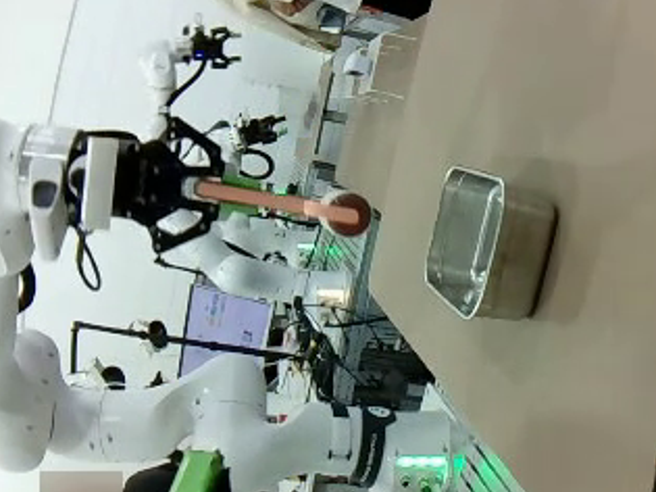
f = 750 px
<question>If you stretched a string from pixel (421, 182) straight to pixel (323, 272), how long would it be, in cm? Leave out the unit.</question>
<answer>145.1</answer>
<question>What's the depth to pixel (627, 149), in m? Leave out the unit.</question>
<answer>0.533</answer>
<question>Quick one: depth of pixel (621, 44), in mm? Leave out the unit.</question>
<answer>564</answer>
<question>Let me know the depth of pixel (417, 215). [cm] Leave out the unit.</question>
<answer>105.8</answer>
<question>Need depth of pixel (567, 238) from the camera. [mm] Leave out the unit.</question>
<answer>605</answer>
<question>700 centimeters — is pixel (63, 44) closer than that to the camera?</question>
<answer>yes</answer>
